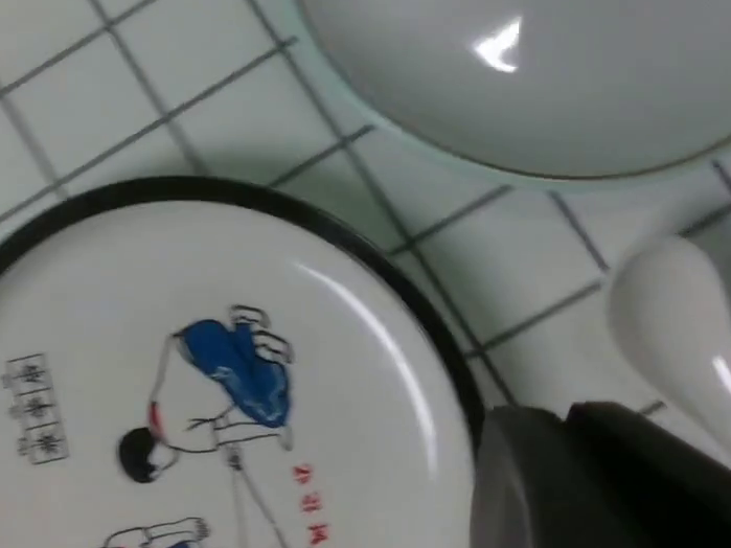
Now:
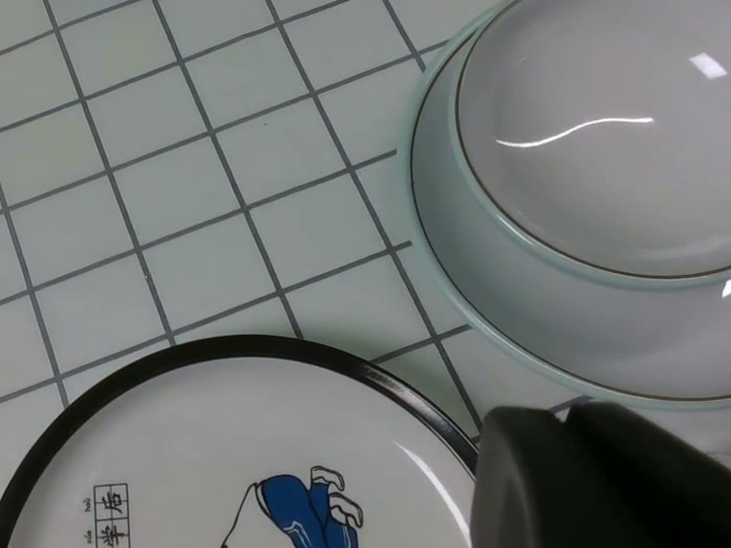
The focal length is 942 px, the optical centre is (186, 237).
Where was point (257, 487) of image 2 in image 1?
[178, 338]
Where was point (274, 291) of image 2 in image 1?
[160, 117]
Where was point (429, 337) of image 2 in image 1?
[336, 142]
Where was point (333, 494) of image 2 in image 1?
[256, 332]
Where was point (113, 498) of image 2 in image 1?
[30, 370]
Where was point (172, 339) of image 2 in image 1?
[60, 190]
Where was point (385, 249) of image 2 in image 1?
[274, 47]
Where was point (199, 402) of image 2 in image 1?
[98, 258]
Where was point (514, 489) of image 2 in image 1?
on the gripper
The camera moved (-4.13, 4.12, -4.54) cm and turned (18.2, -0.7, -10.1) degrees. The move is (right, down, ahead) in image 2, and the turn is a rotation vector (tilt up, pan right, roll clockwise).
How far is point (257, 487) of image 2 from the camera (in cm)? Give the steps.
Same point in image 1: (178, 338)
Lens distortion: small
With the camera's turn undone = (178, 338) rotated by (-18.2, 0.7, 10.1) degrees = (142, 659)
Parallax in y = 659 - 487 = 172 px
Pixels from centre = 659 - 237 = 422 px
Depth = (focal length · move down - pixels from centre · move ahead) / parallax = (942 · 4.12 - 422 · (-4.54)) / 172 = (3881.04 - (-1915.88)) / 172 = 5796.92 / 172 = 33.7 cm
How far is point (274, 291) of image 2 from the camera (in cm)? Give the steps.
Same point in image 1: (160, 117)
Lens distortion: small
With the camera's turn undone = (160, 117) rotated by (-18.2, 0.7, 10.1) degrees = (166, 416)
Parallax in y = 416 - 291 = 125 px
Pixels from centre = 416 - 237 = 179 px
Depth = (focal length · move down - pixels from centre · move ahead) / parallax = (942 · 4.12 - 179 · (-4.54)) / 125 = (3881.04 - (-812.66)) / 125 = 4693.7 / 125 = 37.5 cm
